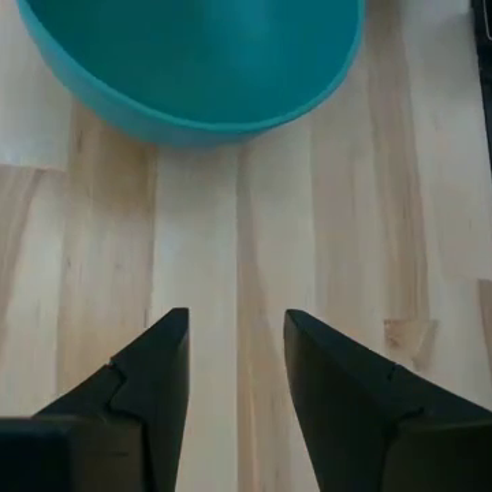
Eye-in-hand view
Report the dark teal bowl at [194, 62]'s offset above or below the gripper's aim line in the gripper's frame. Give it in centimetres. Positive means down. -6.9
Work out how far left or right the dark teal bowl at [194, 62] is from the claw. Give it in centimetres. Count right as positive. -1.2
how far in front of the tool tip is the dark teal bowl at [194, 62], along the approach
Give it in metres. 0.159
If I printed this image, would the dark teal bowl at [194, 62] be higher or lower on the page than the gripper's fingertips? higher
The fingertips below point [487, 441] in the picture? no
